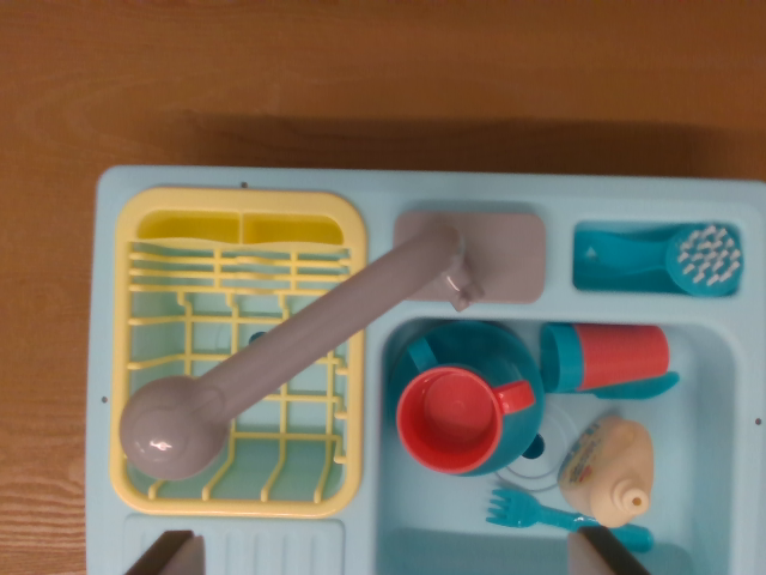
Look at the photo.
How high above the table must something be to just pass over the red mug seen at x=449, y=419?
0.116 meters
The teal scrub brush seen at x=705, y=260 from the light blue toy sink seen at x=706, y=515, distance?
0.157 meters
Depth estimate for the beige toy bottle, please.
0.397 meters
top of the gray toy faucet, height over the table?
0.301 meters
